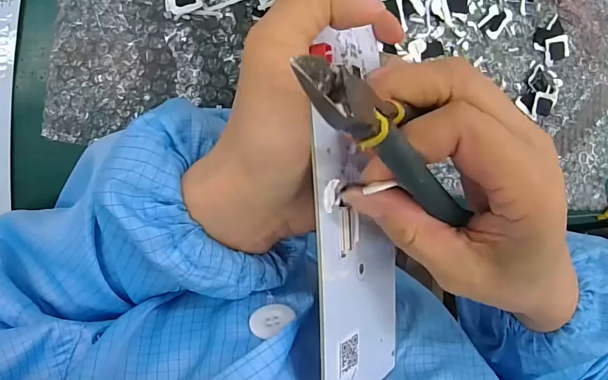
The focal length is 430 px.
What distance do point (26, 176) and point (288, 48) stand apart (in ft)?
0.812

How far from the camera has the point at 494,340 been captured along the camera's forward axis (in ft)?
0.817

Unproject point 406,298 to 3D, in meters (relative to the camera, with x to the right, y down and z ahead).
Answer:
(0.061, 0.063, 0.242)

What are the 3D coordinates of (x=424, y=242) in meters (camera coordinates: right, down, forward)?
(0.046, 0.020, 0.157)

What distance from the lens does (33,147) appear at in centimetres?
26.9

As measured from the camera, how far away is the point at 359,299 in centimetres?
18.1

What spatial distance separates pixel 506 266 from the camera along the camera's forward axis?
0.506ft

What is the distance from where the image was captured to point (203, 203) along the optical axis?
165mm

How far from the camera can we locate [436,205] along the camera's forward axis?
0.154 metres

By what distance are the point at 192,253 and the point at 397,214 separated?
0.267 ft

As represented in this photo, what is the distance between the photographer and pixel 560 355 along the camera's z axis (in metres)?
0.200

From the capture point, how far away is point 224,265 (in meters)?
0.175

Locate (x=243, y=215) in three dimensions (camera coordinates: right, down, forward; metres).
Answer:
(-0.024, 0.010, 0.168)

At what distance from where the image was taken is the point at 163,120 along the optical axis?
0.176m
